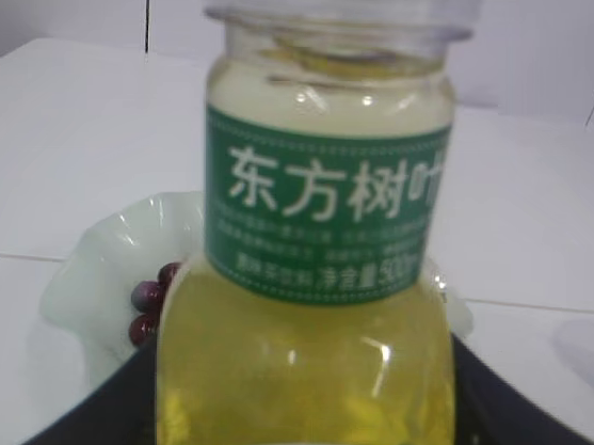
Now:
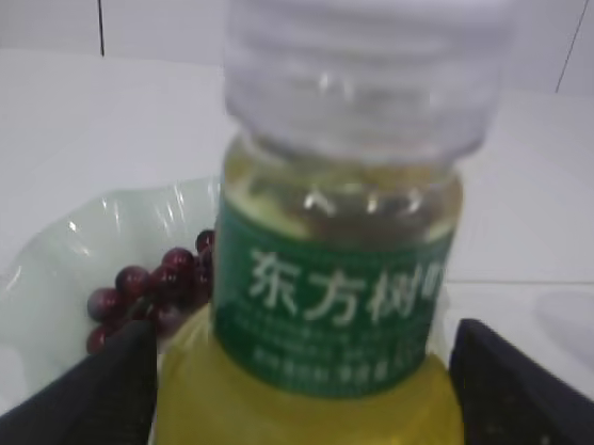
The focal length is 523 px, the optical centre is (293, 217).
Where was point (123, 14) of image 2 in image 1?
[169, 13]
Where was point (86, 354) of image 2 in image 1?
[130, 341]
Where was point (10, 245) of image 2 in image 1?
[58, 232]
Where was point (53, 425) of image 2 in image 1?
on the gripper
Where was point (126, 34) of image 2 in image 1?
[170, 33]
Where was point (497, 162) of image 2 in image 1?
[525, 185]
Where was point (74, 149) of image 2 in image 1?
[117, 143]
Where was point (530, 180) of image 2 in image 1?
[557, 206]
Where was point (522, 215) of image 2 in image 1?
[546, 239]
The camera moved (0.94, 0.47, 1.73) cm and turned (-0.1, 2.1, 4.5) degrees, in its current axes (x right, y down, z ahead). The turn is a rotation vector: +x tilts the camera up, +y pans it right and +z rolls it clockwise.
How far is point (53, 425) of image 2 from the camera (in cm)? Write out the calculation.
Same point in image 1: it moves with the camera, so can't triangulate
Estimated depth ≈ 7.7 cm
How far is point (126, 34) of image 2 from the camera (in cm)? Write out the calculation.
Same point in image 1: (170, 33)
Lens distortion: small
Without the rotation = (170, 33) rotated by (0.1, -2.1, -4.5) degrees = (135, 41)
Parallax in x = 135 - 126 = 9 px, too small to triangulate
Estimated depth ≈ 84.0 cm
